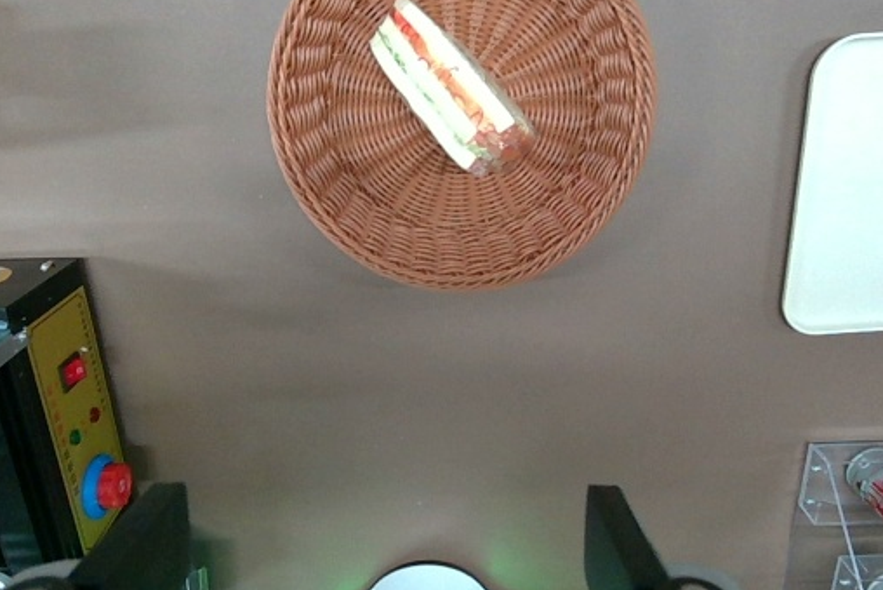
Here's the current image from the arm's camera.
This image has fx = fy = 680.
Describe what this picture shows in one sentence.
A wrapped sandwich lies in a round woven basket on a grey-brown surface, with a black machine with a yellow control panel on the left and a white tray on the right.
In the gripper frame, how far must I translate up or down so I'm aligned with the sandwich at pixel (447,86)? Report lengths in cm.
up 13.2
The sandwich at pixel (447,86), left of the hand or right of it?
right
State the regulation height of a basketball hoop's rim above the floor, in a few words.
10 feet (about 3.05 metres)
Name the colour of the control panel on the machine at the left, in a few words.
Mustard yellow
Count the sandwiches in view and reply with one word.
One
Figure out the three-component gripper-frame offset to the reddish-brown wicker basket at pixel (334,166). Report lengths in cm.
left 7.5; up 7.8; forward 41.5
